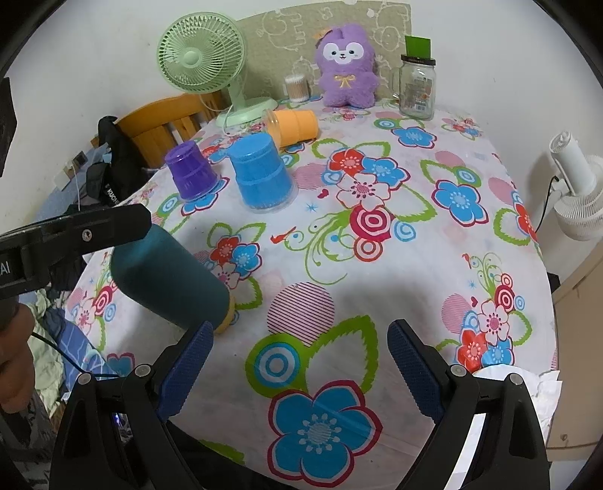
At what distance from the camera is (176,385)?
70mm

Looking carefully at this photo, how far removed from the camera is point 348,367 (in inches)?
6.41

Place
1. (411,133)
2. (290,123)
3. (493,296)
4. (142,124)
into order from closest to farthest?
(493,296), (290,123), (411,133), (142,124)

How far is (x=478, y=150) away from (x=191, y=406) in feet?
1.79

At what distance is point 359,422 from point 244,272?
17.5 centimetres

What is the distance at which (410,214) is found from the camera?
235 millimetres

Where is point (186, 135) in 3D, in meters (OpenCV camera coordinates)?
(-0.423, -0.457, 0.706)

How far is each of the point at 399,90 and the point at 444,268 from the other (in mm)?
401

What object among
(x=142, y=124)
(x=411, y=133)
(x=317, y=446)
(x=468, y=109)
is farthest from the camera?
(x=142, y=124)

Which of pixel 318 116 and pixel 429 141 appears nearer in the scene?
pixel 429 141

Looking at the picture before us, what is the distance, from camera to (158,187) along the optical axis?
1.272ft

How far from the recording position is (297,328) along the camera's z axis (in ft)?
0.62

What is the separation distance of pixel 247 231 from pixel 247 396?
0.18 meters

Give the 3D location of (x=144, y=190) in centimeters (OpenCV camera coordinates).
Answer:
(-33.5, -14.6, 40.2)

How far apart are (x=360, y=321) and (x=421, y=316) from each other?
54mm

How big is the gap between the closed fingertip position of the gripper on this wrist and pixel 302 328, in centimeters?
6.3

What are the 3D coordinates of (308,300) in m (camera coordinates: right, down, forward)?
(0.008, 0.037, 0.202)

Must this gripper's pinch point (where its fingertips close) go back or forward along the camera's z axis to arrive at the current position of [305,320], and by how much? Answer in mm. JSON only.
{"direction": "forward", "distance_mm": 63}

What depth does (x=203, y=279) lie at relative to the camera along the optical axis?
6.45 inches

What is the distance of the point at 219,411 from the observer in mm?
155

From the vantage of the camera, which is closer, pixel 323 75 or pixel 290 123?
pixel 290 123

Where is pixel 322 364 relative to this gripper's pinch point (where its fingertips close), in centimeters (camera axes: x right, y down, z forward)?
(1.7, 4.6, 3.9)

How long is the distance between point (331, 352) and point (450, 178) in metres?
0.28

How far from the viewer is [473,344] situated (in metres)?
0.15

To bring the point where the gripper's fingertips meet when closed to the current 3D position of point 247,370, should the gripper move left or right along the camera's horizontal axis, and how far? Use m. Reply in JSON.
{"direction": "left", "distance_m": 0.045}

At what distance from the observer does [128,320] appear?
222 mm

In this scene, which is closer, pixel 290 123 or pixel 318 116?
pixel 290 123
